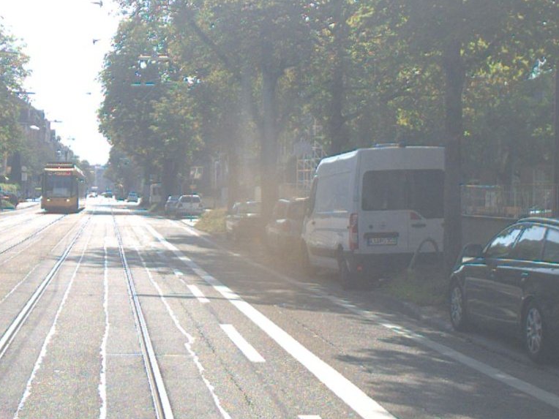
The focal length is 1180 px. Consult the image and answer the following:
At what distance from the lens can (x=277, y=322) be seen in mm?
14425

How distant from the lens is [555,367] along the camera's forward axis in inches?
478

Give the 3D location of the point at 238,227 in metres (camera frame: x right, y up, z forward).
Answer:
(-1.41, -0.60, 40.71)

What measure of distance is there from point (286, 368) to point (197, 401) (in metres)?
1.75

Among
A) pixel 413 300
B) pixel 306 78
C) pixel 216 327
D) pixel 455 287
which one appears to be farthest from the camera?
pixel 306 78

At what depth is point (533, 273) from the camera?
496 inches

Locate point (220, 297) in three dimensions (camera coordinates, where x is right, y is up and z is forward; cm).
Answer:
(-87, -124, 1749)

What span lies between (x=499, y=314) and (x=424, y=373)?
3.05 meters

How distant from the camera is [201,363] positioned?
1081 cm

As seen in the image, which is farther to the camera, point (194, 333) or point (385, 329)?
point (385, 329)

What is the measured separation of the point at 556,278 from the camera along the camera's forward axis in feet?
39.4

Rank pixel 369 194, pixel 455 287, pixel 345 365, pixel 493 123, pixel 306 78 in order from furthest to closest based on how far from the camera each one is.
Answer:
pixel 493 123 > pixel 306 78 > pixel 369 194 > pixel 455 287 > pixel 345 365

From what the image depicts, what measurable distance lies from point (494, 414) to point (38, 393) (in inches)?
132

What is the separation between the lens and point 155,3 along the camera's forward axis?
1575 inches

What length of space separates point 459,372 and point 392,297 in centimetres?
768

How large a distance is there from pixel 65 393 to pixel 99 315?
18.9ft

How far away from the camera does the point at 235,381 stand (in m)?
9.60

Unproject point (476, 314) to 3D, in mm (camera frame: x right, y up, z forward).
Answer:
(2358, -1203, 14737)

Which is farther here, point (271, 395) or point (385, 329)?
point (385, 329)

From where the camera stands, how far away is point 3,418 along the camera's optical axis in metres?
7.72

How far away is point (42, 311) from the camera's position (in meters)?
14.8

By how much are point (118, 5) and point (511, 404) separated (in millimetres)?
32390

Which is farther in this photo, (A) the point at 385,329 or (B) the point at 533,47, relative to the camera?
(B) the point at 533,47
